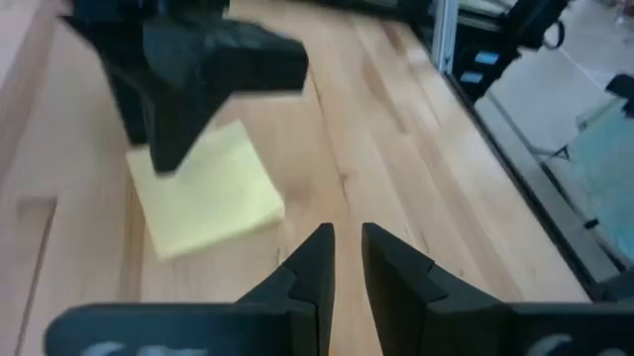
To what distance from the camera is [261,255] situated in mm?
194

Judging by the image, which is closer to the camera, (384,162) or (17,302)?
(17,302)

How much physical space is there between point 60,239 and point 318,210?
0.485ft

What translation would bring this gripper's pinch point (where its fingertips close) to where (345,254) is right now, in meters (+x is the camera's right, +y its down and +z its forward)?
(0.007, 0.029, 0.102)

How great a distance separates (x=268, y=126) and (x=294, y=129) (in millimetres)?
22

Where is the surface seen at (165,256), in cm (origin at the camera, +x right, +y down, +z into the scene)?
(-8.5, 4.2, 17.7)

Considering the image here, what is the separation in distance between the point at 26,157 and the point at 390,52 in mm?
369

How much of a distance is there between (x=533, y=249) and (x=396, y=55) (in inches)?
10.53

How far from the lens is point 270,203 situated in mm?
218

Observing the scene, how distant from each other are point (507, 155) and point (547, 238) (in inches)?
3.86

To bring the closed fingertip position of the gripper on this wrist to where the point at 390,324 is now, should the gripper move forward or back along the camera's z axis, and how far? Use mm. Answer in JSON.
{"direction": "back", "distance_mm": 33}

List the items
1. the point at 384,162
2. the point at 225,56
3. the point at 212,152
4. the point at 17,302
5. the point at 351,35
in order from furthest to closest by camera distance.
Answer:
the point at 351,35 > the point at 384,162 > the point at 212,152 > the point at 17,302 > the point at 225,56

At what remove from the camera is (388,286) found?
7.7cm

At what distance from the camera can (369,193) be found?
0.821 ft

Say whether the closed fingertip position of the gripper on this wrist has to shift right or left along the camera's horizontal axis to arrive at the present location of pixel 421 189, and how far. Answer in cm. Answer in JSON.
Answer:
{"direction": "right", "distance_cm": 7.5}

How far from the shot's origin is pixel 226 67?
0.11 metres

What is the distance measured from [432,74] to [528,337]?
1.355 ft

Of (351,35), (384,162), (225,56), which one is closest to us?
(225,56)

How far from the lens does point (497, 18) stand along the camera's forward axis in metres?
0.53

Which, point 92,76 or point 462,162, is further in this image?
point 462,162

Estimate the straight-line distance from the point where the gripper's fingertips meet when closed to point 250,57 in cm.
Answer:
7.1

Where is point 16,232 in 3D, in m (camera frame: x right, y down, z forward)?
(-0.155, 0.026, 0.162)

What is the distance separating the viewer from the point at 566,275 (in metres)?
0.26

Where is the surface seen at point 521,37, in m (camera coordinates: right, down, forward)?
(0.331, -0.237, 0.521)

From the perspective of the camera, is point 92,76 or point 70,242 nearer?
point 70,242

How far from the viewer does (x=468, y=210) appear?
0.27 m

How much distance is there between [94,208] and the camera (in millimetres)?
181
